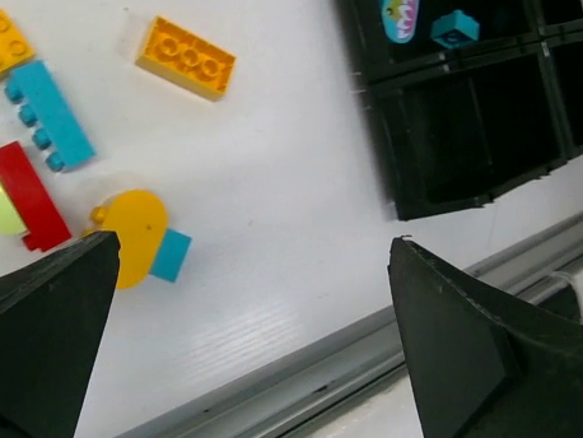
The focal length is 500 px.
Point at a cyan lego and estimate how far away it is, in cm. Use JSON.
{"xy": [456, 29], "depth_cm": 47.5}
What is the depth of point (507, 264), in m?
0.566
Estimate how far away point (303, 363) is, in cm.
41.0
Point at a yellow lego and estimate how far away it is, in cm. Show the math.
Location: (176, 55)
Edge pixels: (147, 40), (228, 78)
Apparent size = √((228 - 147)² + (78 - 40)²) = 89 px
True size ≈ 6.2 cm
Distance = focal length × true size / apparent size = 500 × 6.2 / 89 = 34.8 cm
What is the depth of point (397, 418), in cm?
44.4
